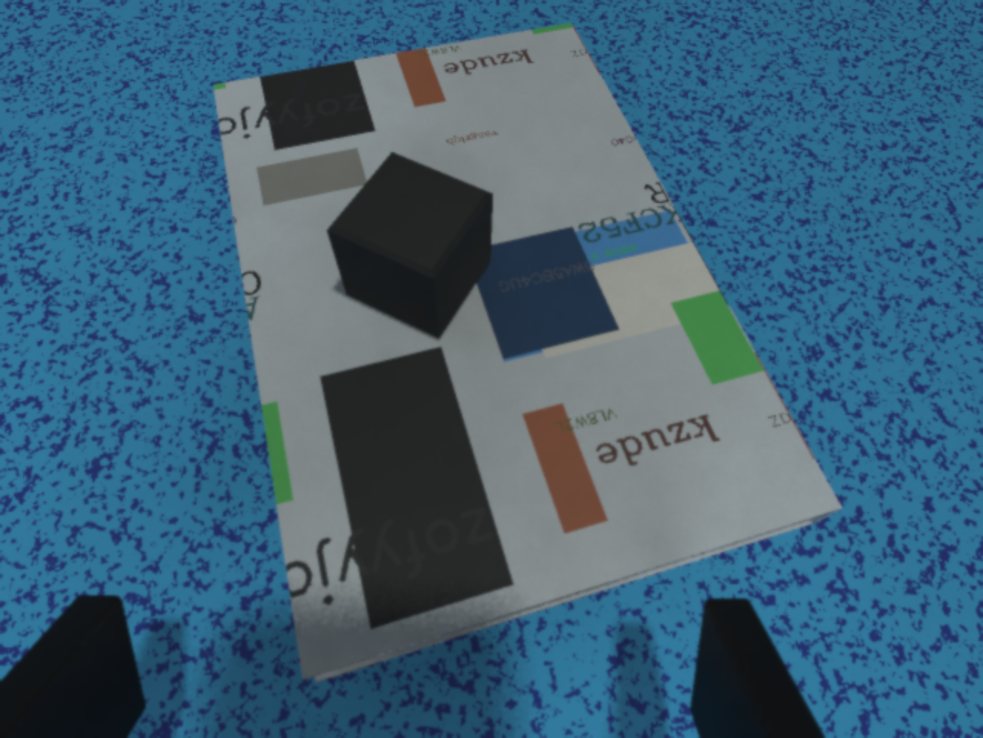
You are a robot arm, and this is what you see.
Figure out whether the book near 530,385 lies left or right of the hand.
right
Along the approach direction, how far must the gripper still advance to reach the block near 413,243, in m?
0.057 metres
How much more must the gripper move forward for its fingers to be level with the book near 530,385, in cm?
6.1 centimetres
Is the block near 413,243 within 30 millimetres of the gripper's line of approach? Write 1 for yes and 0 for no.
0
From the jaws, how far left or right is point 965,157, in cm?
right 16.5 centimetres
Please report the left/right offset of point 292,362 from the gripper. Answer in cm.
left 3.6 centimetres
